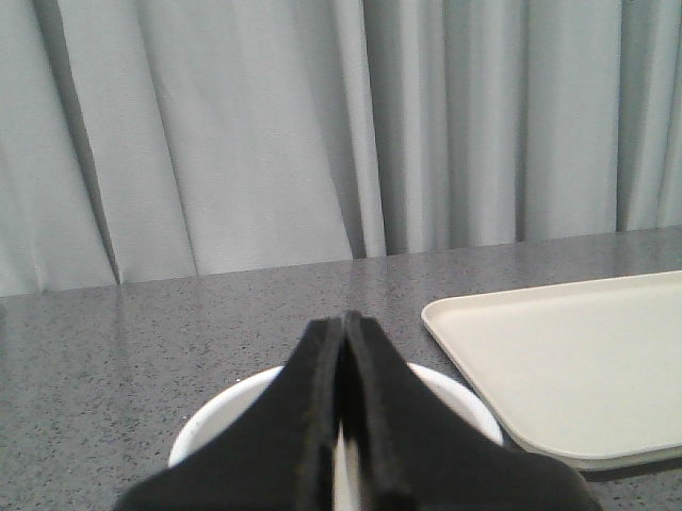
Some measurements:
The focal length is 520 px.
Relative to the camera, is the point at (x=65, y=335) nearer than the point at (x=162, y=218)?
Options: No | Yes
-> Yes
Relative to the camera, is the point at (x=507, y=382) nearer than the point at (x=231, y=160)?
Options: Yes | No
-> Yes
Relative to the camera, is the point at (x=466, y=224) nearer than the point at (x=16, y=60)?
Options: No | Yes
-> No
